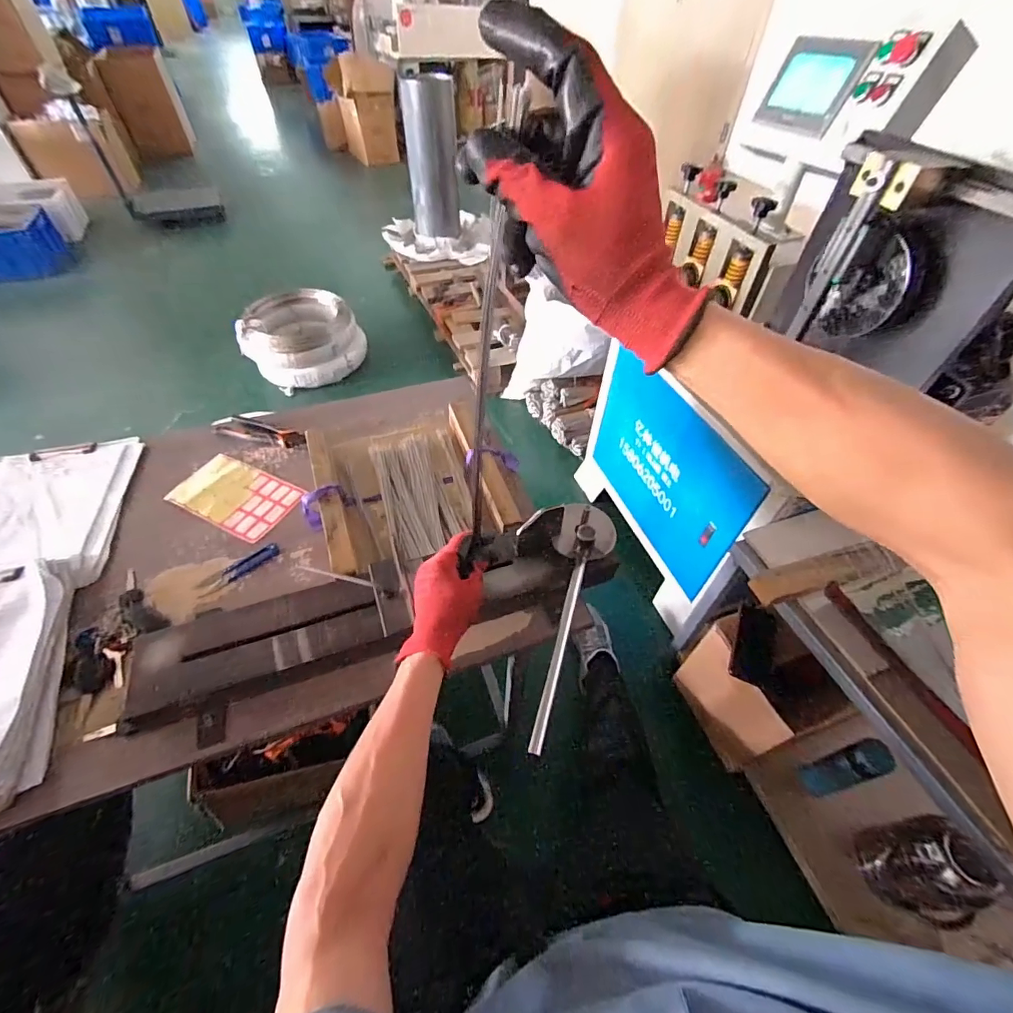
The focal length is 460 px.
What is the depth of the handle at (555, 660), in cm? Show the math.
Edge pixels: (583, 557), (533, 758)
True span across the view ≈ 23.0 cm
Span in the image = √((583 - 533)² + (758 - 557)²) = 207 px
Depth = focal length × true span / span in the image = 460 × 23.0 / 207 = 51.1 cm
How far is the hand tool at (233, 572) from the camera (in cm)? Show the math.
Edge pixels: (199, 590), (279, 546)
True span across the view ≈ 13.6 cm
Span in the image = √((279 - 199)² + (590 - 546)²) = 91 px
Depth = focal length × true span / span in the image = 460 × 13.6 / 91 = 68.7 cm
